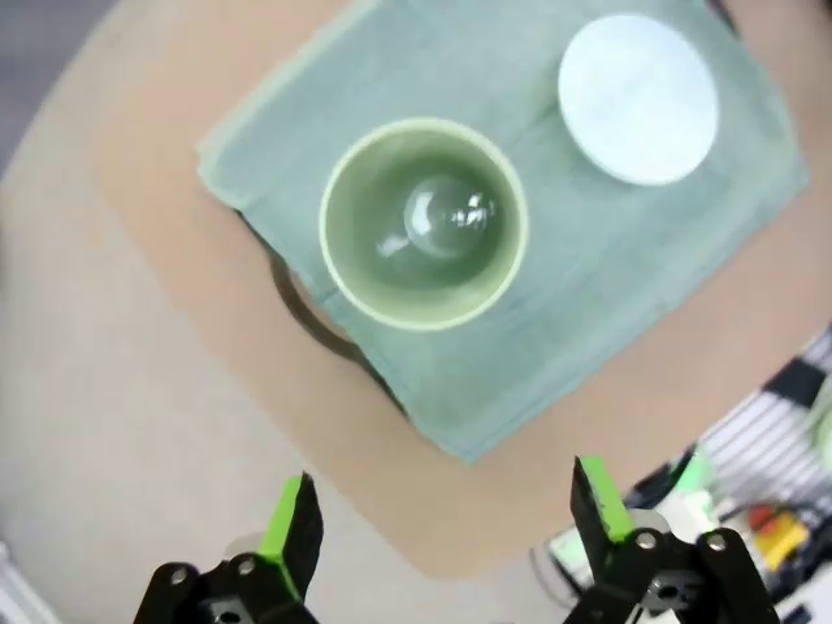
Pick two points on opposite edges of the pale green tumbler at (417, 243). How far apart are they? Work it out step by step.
Physical size ≈ 8.8 cm
Opposite edges: (390, 325), (457, 124)
Size in pixels = sqrt((457 - 390)^2 + (325 - 124)^2) = 212 px
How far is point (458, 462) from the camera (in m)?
0.400
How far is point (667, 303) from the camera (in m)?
0.344
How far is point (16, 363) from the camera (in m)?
1.225
